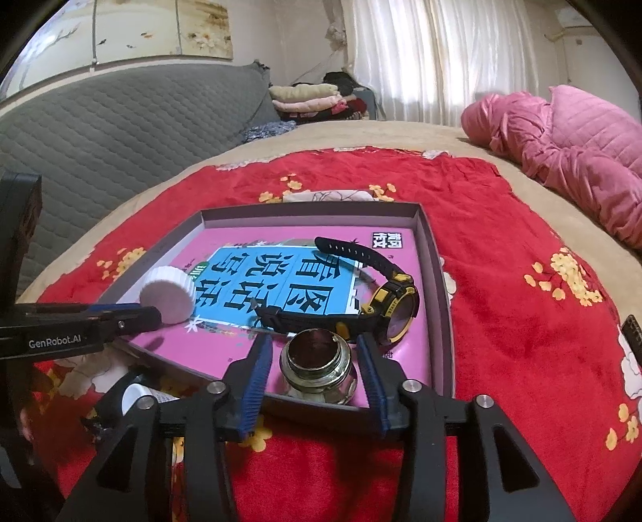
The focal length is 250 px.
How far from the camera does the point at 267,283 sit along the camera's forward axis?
218 millimetres

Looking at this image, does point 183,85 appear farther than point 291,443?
Yes

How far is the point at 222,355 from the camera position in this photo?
161 mm

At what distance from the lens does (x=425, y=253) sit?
205 millimetres

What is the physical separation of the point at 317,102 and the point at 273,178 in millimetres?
1520

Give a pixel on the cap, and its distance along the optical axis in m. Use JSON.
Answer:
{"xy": [169, 295], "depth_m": 0.171}

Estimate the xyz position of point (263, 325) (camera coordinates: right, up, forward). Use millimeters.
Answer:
(-38, -36, 174)

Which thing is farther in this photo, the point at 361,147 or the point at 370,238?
the point at 361,147

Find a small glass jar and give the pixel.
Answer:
(319,372)

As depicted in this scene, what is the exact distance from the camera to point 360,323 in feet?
0.43

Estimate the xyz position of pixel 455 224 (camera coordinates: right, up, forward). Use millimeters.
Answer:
(172, 63, 270)

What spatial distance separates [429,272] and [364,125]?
136.6 centimetres

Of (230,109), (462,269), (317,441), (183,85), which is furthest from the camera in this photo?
(230,109)

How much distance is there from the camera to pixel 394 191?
0.37m

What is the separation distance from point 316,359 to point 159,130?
107.2 centimetres

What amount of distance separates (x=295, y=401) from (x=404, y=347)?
0.266 ft

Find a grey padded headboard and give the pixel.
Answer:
(120, 133)

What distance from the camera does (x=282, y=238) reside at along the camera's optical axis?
283 mm

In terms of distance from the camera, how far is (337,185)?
0.40 m

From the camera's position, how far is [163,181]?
2.559ft
